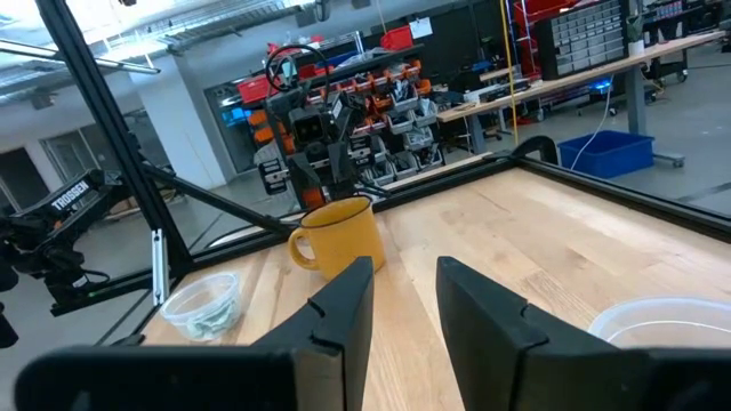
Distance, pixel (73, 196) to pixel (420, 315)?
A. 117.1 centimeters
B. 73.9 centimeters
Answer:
B
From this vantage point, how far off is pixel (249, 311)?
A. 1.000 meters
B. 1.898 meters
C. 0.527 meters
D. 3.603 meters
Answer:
C
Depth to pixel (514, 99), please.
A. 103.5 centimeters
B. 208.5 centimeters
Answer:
B
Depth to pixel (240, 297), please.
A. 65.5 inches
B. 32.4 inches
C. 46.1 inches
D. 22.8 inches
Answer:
D
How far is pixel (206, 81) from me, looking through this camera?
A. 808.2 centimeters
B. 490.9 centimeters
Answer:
B
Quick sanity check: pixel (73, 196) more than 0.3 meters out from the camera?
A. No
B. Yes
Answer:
B
